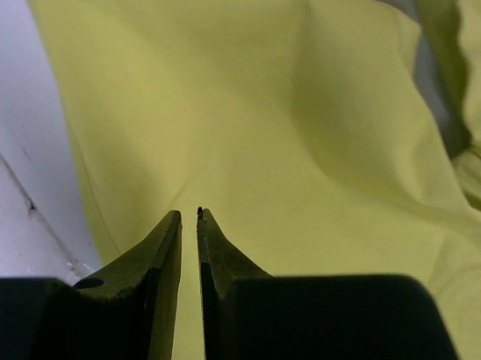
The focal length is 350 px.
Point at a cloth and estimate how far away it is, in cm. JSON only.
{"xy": [244, 90], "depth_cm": 21.3}
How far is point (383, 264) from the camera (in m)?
0.23
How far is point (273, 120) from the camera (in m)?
0.22
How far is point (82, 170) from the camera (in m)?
0.24
